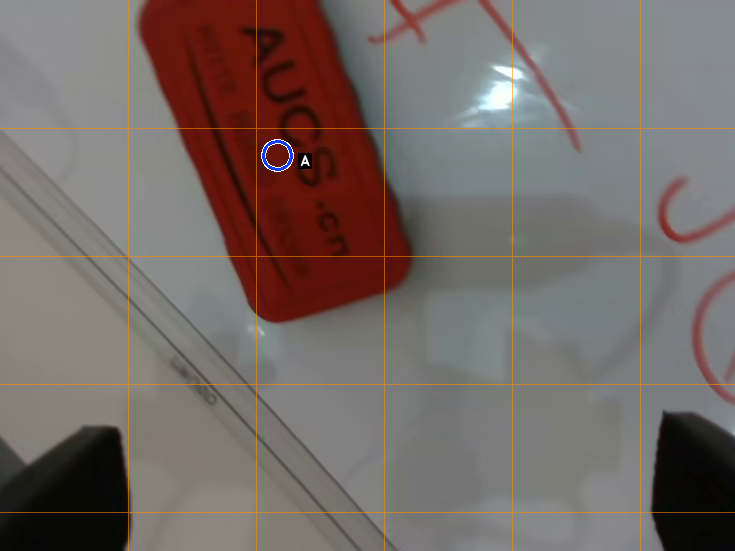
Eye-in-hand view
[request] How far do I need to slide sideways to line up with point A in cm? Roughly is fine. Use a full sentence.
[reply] Lining my fingers up with point A takes a sideways move of 3 centimeters to the left.
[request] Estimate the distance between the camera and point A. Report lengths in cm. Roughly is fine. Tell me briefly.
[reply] Point A appears at a camera distance of 22 centimeters.
